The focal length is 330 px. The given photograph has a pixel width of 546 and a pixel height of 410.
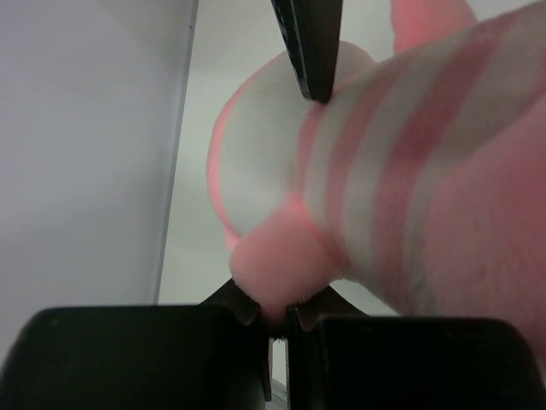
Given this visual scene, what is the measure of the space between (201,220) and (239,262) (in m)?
0.54

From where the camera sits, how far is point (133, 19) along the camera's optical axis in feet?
1.75

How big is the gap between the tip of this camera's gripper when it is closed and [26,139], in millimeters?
483

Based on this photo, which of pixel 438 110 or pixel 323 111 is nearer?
pixel 438 110

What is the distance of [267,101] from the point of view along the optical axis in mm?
109

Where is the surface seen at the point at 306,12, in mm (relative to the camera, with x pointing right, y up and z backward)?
(7, 45, -78)

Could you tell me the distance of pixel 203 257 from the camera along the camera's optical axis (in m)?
0.62

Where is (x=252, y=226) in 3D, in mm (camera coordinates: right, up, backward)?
(-8, -7, -107)

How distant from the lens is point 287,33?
0.273ft

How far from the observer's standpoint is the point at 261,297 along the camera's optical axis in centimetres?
8.2

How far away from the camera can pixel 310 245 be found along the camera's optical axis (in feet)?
0.28

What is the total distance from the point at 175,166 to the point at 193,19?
0.28 m

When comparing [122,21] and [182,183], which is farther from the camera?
[182,183]

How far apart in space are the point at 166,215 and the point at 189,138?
166mm

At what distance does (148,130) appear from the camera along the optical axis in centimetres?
61.3

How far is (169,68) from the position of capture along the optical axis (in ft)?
2.01

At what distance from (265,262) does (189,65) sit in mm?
619

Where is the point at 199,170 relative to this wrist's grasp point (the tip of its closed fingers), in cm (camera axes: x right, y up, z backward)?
(-14.5, 8.4, -46.6)

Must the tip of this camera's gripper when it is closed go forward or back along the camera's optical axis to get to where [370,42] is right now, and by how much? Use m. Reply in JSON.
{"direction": "forward", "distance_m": 0.282}

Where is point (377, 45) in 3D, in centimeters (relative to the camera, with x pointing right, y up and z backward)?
(12.9, 20.6, -42.7)

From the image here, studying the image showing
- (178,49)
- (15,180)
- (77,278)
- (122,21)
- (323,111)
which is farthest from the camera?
(178,49)

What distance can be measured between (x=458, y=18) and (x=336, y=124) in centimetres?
6.1

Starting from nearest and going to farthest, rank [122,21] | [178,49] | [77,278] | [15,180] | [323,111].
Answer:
[323,111] < [15,180] < [122,21] < [77,278] < [178,49]

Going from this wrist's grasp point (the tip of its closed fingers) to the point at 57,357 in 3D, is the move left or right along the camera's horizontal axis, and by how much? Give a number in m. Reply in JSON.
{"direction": "left", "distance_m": 0.022}

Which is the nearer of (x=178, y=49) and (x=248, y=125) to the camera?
(x=248, y=125)

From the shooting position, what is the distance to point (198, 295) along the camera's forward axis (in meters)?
0.63
